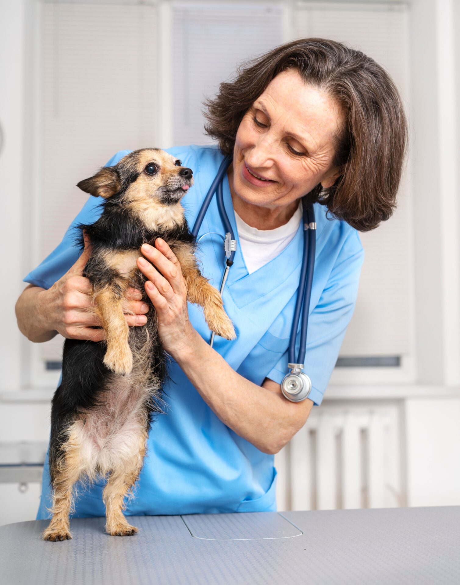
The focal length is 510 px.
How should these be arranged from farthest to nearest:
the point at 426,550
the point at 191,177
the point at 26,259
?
1. the point at 26,259
2. the point at 191,177
3. the point at 426,550

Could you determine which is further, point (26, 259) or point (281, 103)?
point (26, 259)

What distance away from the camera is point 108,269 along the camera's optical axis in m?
1.18

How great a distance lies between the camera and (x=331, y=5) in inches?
103

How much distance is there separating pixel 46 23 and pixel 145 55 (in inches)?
19.3

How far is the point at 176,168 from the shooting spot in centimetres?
128

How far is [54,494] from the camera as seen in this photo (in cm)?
115

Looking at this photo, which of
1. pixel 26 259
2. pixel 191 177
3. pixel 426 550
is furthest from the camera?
pixel 26 259

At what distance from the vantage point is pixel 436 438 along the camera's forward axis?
2.45 m

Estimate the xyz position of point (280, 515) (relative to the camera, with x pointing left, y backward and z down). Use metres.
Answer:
(-0.13, -1.32, 0.57)

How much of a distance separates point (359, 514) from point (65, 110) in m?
2.19

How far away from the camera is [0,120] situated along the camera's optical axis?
234 cm

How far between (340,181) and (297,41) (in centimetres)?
37

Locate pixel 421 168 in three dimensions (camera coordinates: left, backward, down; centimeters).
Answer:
(-95, -255, -62)

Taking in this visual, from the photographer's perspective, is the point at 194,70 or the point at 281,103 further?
the point at 194,70

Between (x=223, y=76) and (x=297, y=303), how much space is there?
5.73 feet

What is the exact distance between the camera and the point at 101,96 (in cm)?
253

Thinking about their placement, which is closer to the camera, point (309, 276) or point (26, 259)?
point (309, 276)

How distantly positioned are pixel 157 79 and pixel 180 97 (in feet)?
0.48

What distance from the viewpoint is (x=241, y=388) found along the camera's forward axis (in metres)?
1.29

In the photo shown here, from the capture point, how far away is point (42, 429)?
2379 mm

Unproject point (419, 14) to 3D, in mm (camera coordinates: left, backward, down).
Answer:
(-959, -2600, -1406)

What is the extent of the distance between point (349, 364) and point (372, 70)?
169 centimetres
